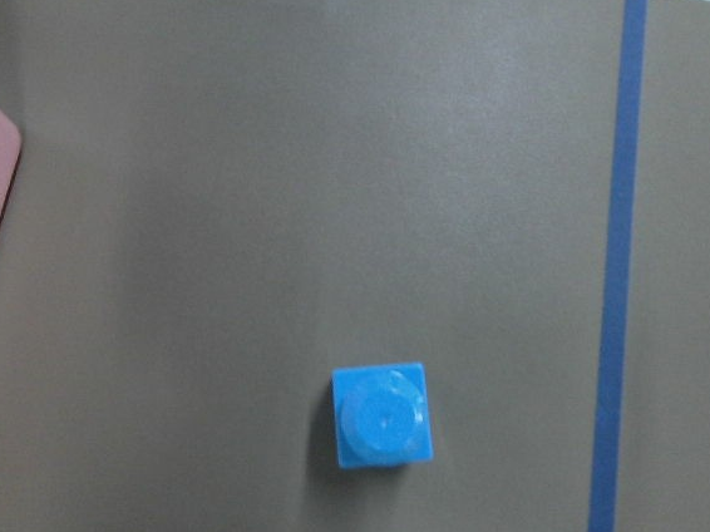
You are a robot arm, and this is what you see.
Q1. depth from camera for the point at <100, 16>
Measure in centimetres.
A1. I'd say 26.1 centimetres.

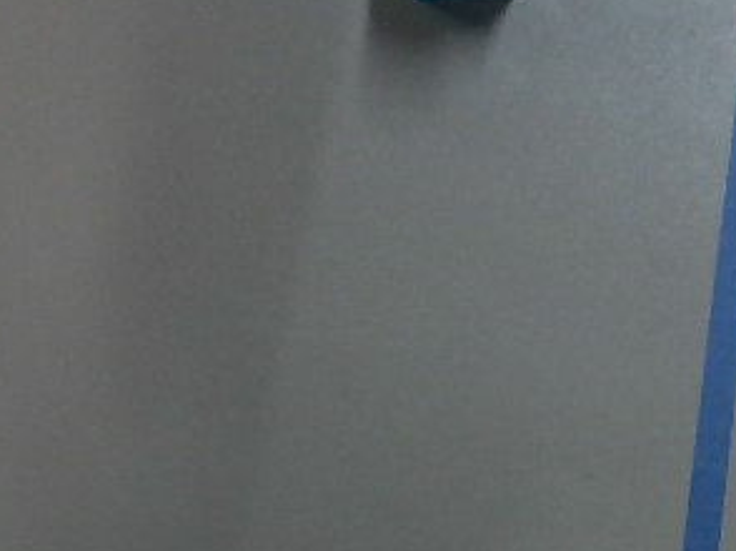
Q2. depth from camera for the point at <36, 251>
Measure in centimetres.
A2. I'd say 34.4 centimetres.

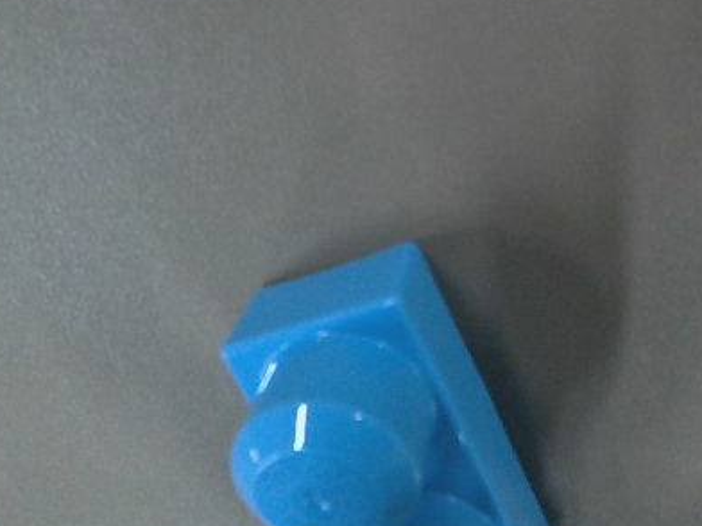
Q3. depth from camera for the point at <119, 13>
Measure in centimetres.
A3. I'd say 13.1 centimetres.

